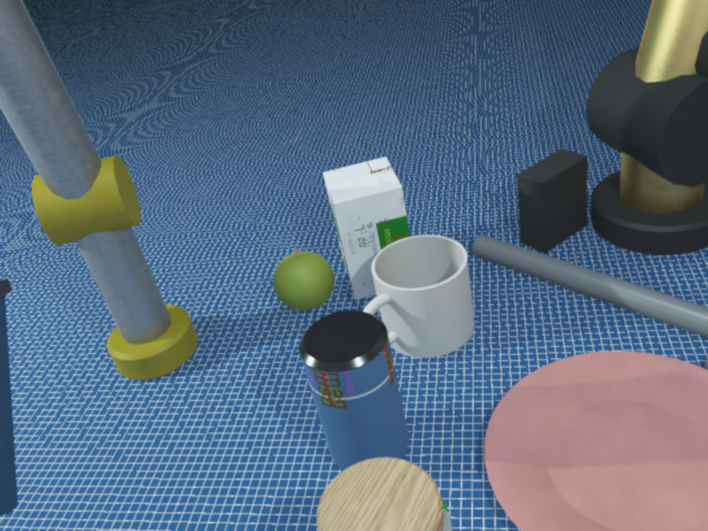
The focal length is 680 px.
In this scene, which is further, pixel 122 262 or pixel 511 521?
pixel 122 262

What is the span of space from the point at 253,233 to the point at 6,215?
0.468 metres

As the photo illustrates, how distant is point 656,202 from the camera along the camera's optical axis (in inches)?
27.27

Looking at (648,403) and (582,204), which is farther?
(582,204)

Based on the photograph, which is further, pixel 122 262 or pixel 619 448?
pixel 122 262

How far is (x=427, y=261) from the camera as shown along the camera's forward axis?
0.677 meters

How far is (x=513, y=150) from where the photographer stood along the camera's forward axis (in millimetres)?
946

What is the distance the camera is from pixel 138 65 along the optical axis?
1691mm

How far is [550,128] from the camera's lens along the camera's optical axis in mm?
982

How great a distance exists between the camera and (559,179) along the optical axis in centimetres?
70.1

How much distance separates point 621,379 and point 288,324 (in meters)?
0.331

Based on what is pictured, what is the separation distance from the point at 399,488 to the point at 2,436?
0.202 metres

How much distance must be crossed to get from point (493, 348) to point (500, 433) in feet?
0.377

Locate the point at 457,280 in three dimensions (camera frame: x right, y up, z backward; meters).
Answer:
(0.092, -0.014, -0.602)

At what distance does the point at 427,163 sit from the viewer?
0.964 metres

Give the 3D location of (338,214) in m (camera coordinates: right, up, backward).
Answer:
(-0.015, 0.050, -0.671)

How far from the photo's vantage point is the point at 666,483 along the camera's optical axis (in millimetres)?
480
